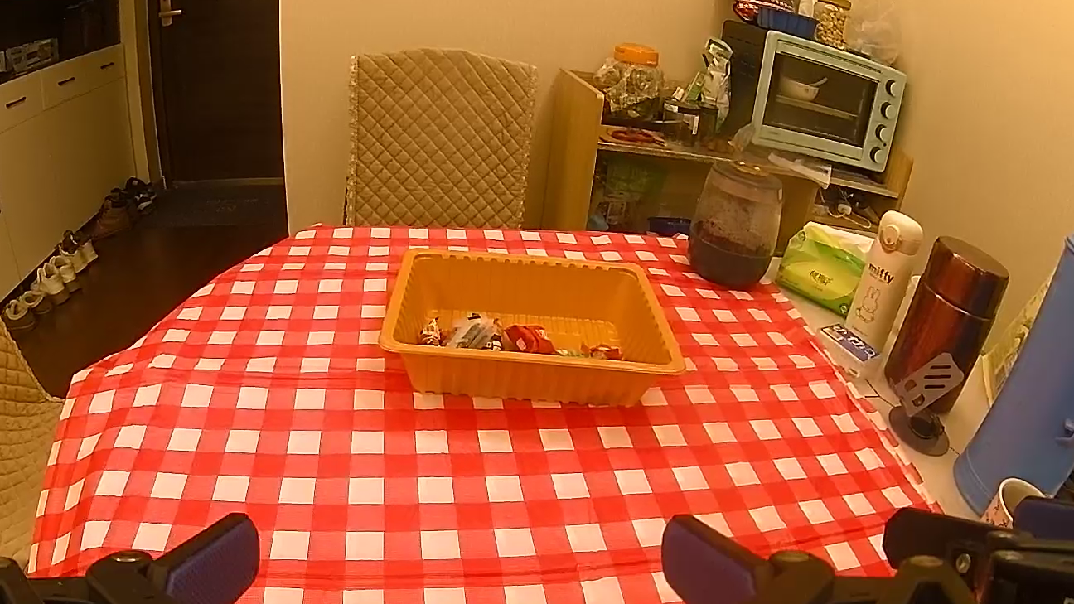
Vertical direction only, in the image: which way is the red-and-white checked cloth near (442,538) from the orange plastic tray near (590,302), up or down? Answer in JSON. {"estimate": "down"}
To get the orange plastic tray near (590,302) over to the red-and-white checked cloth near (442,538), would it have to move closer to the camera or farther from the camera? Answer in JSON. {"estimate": "closer"}
